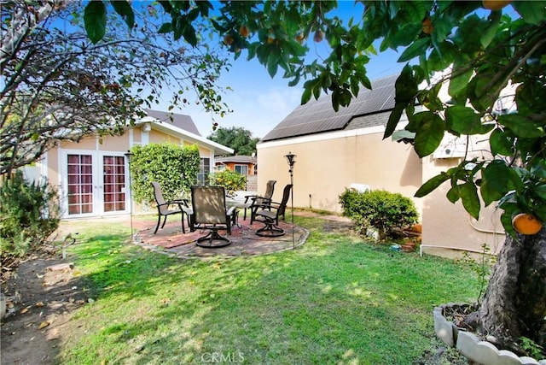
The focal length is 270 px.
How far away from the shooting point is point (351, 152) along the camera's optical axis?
10.3 meters

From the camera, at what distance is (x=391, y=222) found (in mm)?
6203

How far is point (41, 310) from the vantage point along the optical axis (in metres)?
3.19

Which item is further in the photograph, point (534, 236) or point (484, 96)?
point (534, 236)

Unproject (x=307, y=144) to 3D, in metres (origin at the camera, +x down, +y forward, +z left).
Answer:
(-1.71, 12.18, -1.57)

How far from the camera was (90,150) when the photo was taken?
10.1m

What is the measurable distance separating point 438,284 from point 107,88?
5.09 metres

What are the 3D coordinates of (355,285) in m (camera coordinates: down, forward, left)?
(1.49, 3.89, -1.20)

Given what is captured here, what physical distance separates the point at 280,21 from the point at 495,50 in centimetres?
87

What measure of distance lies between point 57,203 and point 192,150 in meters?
7.48

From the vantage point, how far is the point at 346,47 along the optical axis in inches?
57.7

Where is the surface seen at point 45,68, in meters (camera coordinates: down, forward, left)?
(-1.10, 2.59, 2.20)

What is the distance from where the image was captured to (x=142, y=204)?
10.9 m

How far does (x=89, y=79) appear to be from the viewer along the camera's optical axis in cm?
296

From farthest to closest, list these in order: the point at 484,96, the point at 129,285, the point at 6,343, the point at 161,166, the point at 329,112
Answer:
1. the point at 329,112
2. the point at 161,166
3. the point at 129,285
4. the point at 6,343
5. the point at 484,96

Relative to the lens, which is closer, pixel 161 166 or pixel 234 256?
pixel 234 256

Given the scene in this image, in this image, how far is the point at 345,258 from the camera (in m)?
5.12

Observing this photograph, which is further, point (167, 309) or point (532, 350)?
point (167, 309)

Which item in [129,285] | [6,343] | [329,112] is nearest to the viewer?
[6,343]

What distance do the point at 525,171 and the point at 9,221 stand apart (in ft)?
15.1

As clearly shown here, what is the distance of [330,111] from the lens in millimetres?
12797

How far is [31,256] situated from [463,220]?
22.1 feet

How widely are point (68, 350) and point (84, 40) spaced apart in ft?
9.96
